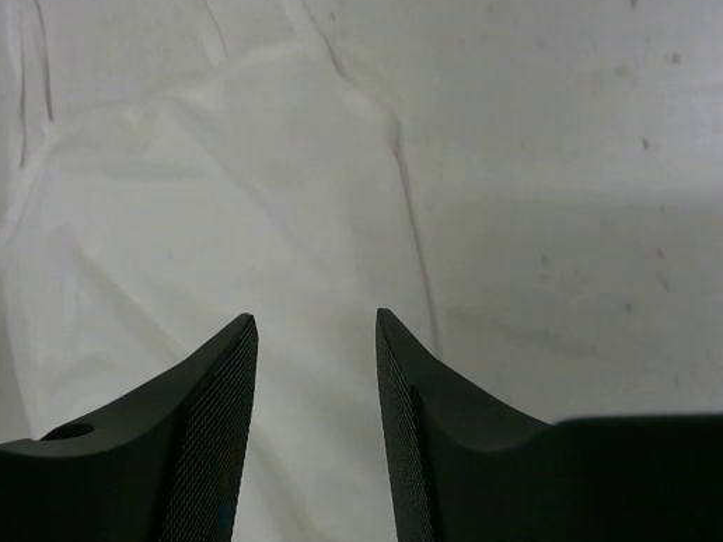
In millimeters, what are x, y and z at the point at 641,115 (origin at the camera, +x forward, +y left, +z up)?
(156, -78, 44)

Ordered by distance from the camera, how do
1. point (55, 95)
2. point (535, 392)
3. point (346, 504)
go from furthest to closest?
point (55, 95) > point (346, 504) > point (535, 392)

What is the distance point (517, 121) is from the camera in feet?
0.57

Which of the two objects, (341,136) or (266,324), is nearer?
(341,136)

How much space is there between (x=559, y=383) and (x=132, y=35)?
25.1 centimetres

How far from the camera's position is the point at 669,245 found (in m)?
0.16

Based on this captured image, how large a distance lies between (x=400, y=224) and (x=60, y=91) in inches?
9.17

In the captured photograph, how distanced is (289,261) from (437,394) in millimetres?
148

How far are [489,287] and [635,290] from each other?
0.04 m

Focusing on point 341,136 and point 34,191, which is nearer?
point 341,136

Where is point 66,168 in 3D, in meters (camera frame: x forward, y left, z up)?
(0.312, 0.174, 0.060)

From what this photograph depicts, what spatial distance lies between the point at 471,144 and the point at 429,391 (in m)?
0.11

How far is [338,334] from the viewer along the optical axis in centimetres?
22.2

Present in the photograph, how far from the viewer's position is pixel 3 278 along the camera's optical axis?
1.223ft

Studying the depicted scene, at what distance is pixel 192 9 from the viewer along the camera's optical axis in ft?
0.79

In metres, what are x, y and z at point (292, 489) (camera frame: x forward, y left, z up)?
(0.247, 0.031, -0.097)

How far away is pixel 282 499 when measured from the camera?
0.822ft

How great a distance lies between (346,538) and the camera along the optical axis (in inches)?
9.19

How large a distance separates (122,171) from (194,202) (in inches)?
2.27

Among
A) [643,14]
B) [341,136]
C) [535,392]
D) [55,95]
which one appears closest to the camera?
[643,14]

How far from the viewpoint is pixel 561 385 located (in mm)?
178

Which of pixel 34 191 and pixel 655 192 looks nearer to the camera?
pixel 655 192

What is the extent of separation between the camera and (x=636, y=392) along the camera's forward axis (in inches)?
6.56
